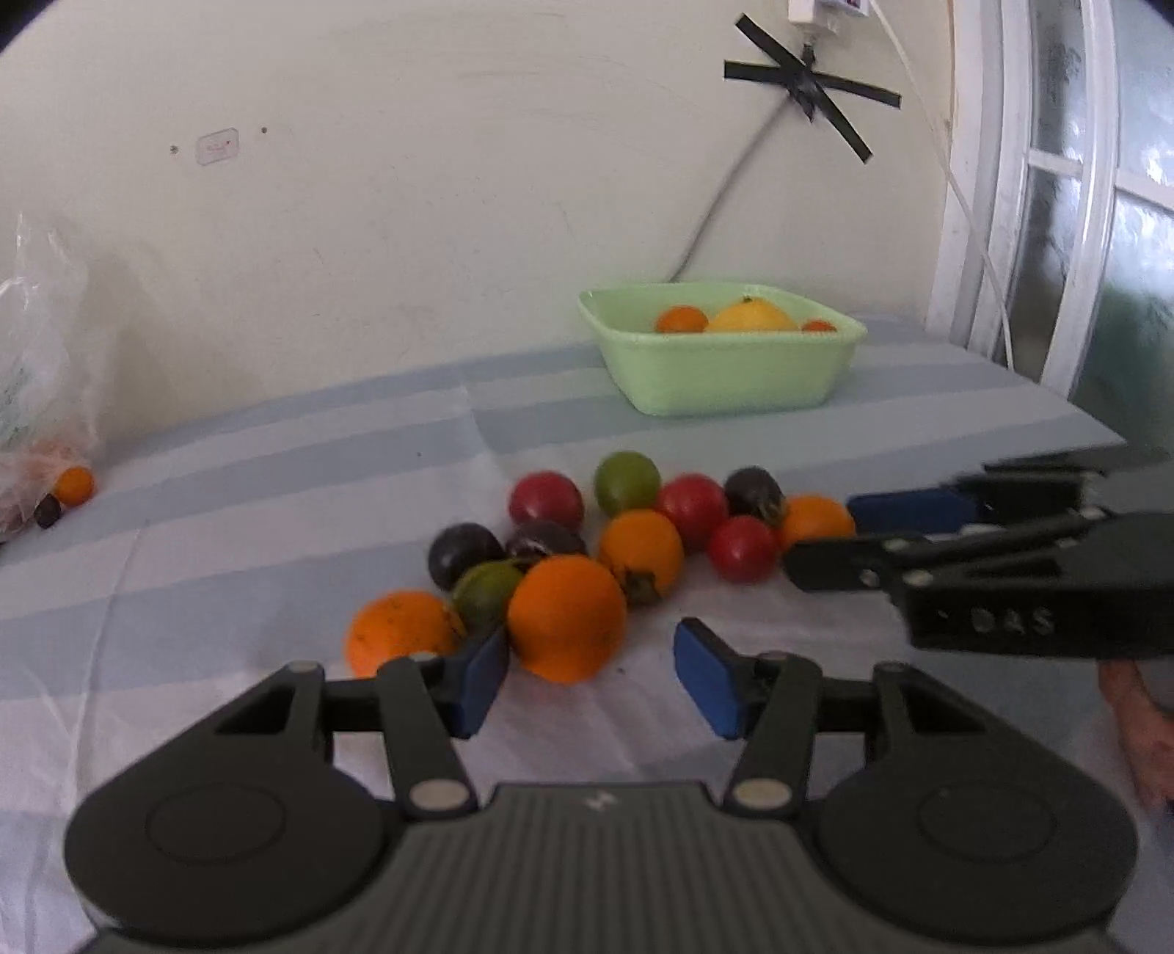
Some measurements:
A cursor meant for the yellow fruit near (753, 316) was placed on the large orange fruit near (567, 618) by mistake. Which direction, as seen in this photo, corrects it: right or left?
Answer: right
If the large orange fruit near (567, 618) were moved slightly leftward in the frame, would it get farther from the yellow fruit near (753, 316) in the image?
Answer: yes
